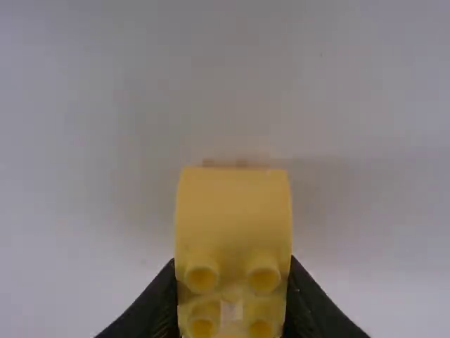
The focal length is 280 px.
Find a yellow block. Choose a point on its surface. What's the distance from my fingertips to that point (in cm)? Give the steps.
Where the fingertips would meet: pixel (232, 271), depth ~ 9.5 cm
Yellow block: pixel (233, 217), depth ~ 7.3 cm
Ahead = object depth - fingertip depth = 7.3 - 9.5 = -2.2 cm
Right of the fingertips ~ 0.0 cm
Down from the fingertips ~ -2.2 cm
Straight-line distance = sqrt(ahead**2 + right**2 + down**2) = sqrt((-2.2)**2 + 0.0**2 + (-2.2)**2) = 3.1 cm
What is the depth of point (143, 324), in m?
0.055
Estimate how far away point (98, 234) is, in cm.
11.1
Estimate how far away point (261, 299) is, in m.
0.075
